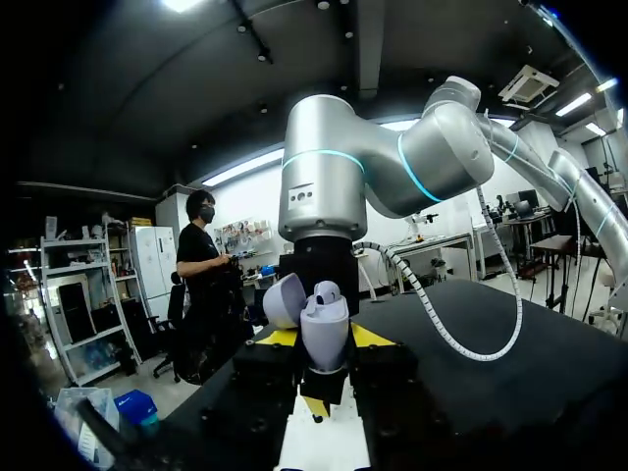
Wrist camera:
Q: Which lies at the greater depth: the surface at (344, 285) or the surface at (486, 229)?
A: surface at (486, 229)
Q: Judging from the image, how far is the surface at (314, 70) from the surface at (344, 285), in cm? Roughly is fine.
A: 312
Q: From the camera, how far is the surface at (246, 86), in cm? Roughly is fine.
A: 207
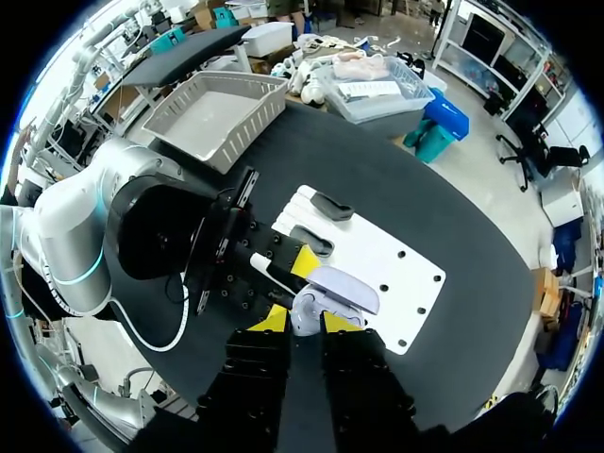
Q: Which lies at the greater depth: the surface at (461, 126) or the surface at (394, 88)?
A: surface at (461, 126)
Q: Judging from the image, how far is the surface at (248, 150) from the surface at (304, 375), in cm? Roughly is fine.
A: 43
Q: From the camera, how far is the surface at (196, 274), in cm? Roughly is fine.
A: 14
